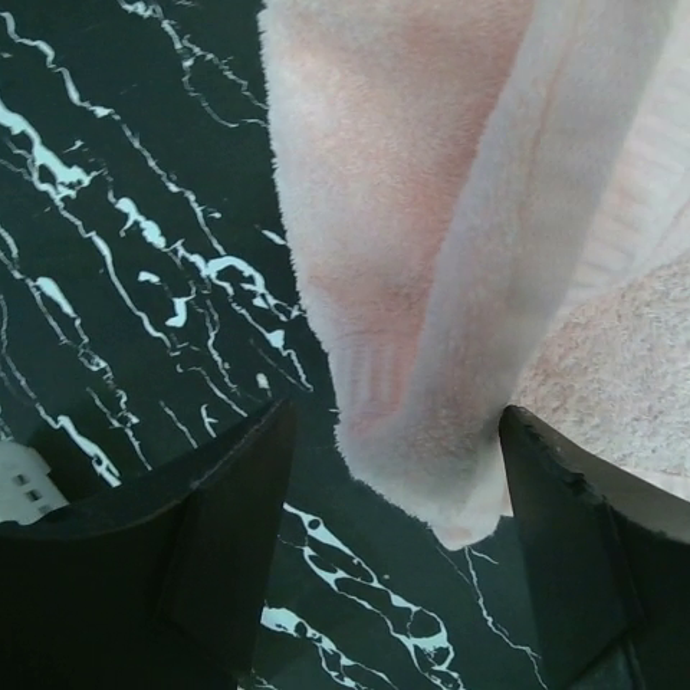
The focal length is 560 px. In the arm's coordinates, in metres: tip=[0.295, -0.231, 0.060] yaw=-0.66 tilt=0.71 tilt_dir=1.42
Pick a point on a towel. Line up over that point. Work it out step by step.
Towel: at (572, 209)
Spot straight below the gripper: (454, 372)
Gap right in the image ≈ 0.037 m
Gap up in the image ≈ 0.055 m
Image right, in the arm's axes = (cos(yaw), sin(yaw)) = (cos(-0.66), sin(-0.66)) = (0.790, -0.613)
Image up, in the arm's axes = (-sin(yaw), cos(yaw)) = (0.613, 0.790)
Move = gap right × image right + gap up × image up = 0.037 × (0.790, -0.613) + 0.055 × (0.613, 0.790) = (0.063, 0.021) m
Target = tip + move = (0.295, -0.231) + (0.063, 0.021) = (0.358, -0.210) m
Distance to move = √(0.063² + 0.021²) = 0.066 m
Already lined up (within 0.02 m)? 0.066 ≥ 0.02, so no
